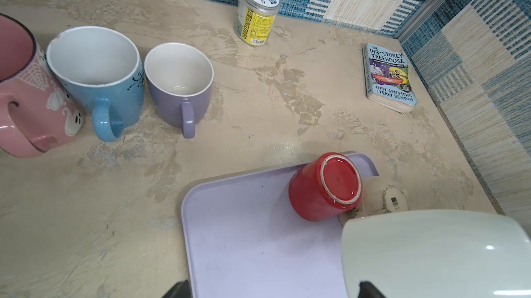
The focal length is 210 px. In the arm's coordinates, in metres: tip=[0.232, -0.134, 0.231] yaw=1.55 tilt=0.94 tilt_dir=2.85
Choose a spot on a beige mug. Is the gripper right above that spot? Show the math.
Beige mug: pixel (386, 195)
Spot straight below the gripper: (216, 261)
Gap right in the picture ~ 0.232 m
Gap up in the picture ~ 0.082 m
Picture right, in the arm's axes = (cos(yaw), sin(yaw)) = (cos(1.55), sin(1.55)) = (0.021, 1.000)
Picture up, in the arm's axes = (-sin(yaw), cos(yaw)) = (-1.000, 0.021)
Move = gap right * picture right + gap up * picture up = 0.232 * (0.021, 1.000) + 0.082 * (-1.000, 0.021) = (-0.077, 0.234) m
Target = tip + move = (0.232, -0.134) + (-0.077, 0.234) = (0.155, 0.100) m
Distance to move = sqrt((-0.077)**2 + 0.234**2) = 0.246 m
Lined up (within 0.02 m)? 0.246 >= 0.02, so no
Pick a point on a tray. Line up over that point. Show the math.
Tray: pixel (246, 248)
Spot straight below the gripper: (216, 261)
Gap right in the picture ~ 0.040 m
Gap up in the picture ~ 0.016 m
Picture right, in the arm's axes = (cos(yaw), sin(yaw)) = (cos(1.55), sin(1.55)) = (0.021, 1.000)
Picture up, in the arm's axes = (-sin(yaw), cos(yaw)) = (-1.000, 0.021)
Move = gap right * picture right + gap up * picture up = 0.040 * (0.021, 1.000) + 0.016 * (-1.000, 0.021) = (-0.015, 0.040) m
Target = tip + move = (0.232, -0.134) + (-0.015, 0.040) = (0.217, -0.094) m
Distance to move = sqrt((-0.015)**2 + 0.040**2) = 0.043 m
Lined up to begin with (within 0.02 m)? 0.043 >= 0.02, so no
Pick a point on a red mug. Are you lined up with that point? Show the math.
Red mug: pixel (324, 192)
Spot straight below the gripper: (216, 261)
Gap right in the picture ~ 0.126 m
Gap up in the picture ~ 0.079 m
Picture right, in the arm's axes = (cos(yaw), sin(yaw)) = (cos(1.55), sin(1.55)) = (0.021, 1.000)
Picture up, in the arm's axes = (-sin(yaw), cos(yaw)) = (-1.000, 0.021)
Move = gap right * picture right + gap up * picture up = 0.126 * (0.021, 1.000) + 0.079 * (-1.000, 0.021) = (-0.076, 0.128) m
Target = tip + move = (0.232, -0.134) + (-0.076, 0.128) = (0.156, -0.006) m
Distance to move = sqrt((-0.076)**2 + 0.128**2) = 0.149 m
Lined up (within 0.02 m)? 0.149 >= 0.02, so no
